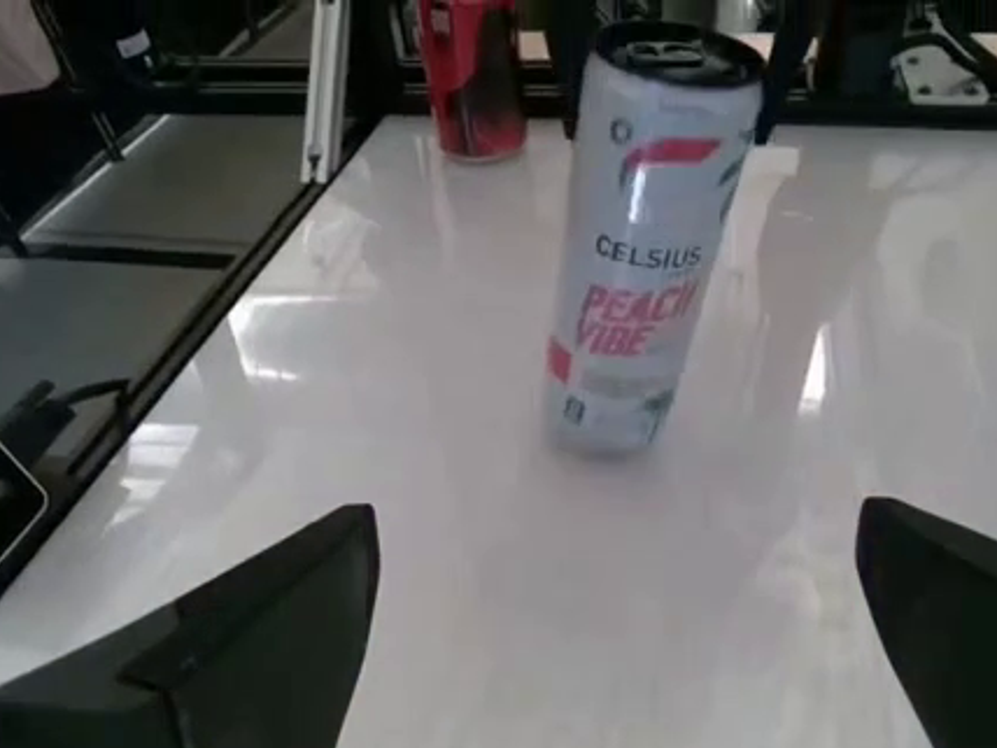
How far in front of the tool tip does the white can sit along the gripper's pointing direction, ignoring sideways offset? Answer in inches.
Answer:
6.3 inches.
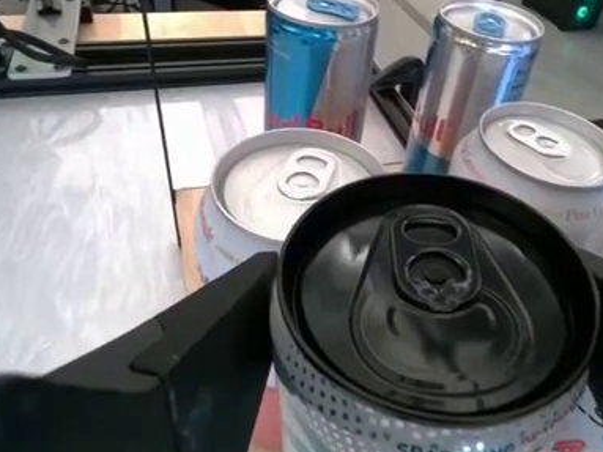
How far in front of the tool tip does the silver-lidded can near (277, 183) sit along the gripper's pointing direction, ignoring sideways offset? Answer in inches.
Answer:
2.0 inches.
